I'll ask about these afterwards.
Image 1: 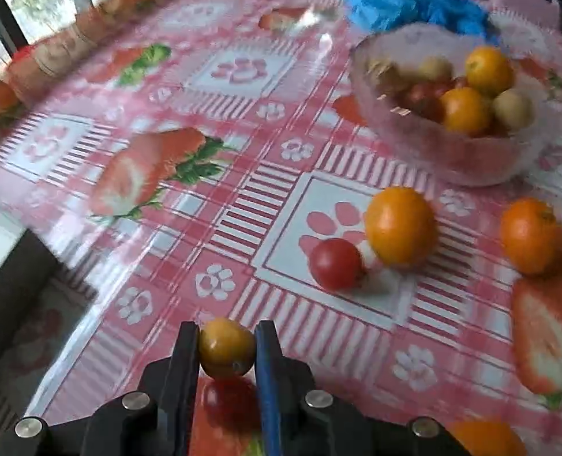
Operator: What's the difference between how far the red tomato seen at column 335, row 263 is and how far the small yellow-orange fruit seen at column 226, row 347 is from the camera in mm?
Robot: 38 mm.
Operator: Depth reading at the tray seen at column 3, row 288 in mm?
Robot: 139 mm.
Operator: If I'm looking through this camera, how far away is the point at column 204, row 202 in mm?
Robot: 193 mm.
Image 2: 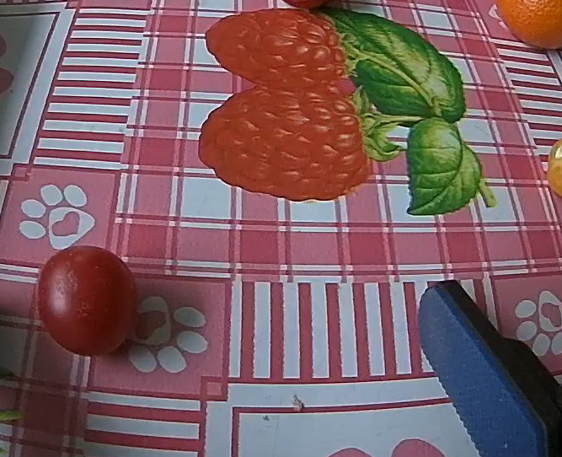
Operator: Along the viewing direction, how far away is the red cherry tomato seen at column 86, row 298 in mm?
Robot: 98 mm.
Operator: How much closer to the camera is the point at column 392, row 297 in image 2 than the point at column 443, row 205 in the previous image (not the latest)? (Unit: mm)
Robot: 54 mm.
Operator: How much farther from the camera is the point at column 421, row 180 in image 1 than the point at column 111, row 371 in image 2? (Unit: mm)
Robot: 82 mm.
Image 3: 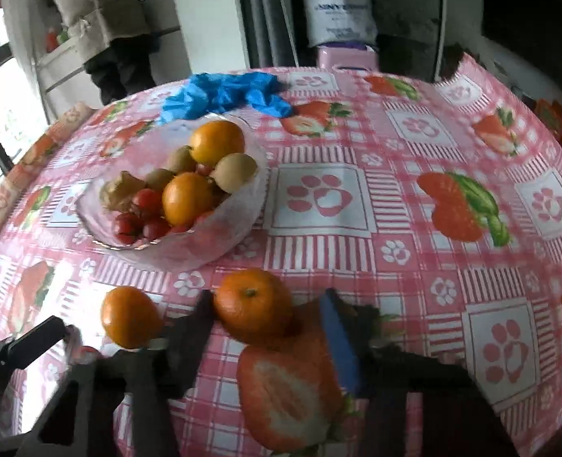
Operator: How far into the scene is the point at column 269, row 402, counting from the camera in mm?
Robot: 99 mm.
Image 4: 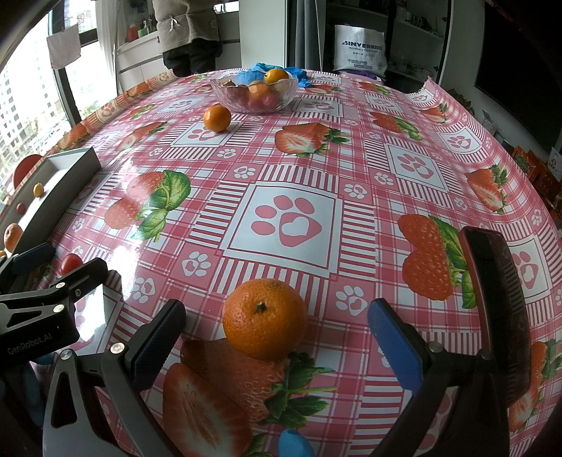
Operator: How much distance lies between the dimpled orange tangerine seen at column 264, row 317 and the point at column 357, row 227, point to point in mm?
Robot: 98 mm.
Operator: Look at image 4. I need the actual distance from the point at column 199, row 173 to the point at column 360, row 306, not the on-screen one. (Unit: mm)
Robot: 171 mm.
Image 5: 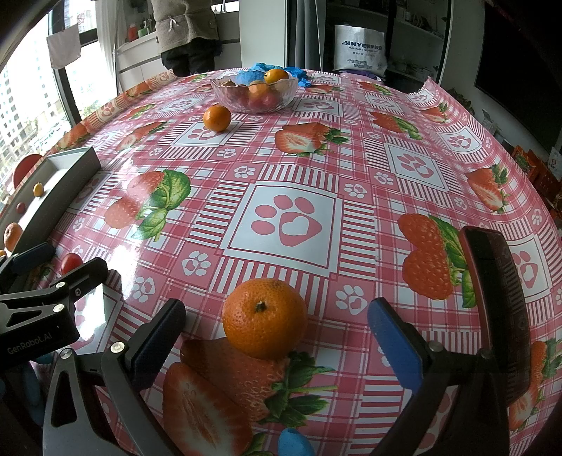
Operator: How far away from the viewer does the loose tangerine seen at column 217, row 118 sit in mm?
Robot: 214 mm.
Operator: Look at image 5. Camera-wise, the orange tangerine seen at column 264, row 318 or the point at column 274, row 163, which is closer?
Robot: The orange tangerine seen at column 264, row 318.
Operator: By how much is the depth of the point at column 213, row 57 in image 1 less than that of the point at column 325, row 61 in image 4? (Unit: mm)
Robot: 598 mm.
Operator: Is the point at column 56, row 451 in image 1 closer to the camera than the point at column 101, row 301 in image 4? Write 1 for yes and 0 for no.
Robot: 1
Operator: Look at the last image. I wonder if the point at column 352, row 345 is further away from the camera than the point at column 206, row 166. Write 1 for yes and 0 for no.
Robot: 0
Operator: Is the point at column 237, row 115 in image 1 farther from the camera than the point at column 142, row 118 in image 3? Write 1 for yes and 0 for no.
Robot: 0
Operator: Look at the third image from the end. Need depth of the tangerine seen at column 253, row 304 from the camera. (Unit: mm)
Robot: 104 mm.
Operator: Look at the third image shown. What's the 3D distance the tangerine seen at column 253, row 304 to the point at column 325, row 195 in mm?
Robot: 104 mm.
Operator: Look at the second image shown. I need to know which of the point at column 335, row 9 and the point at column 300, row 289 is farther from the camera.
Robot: The point at column 335, row 9.
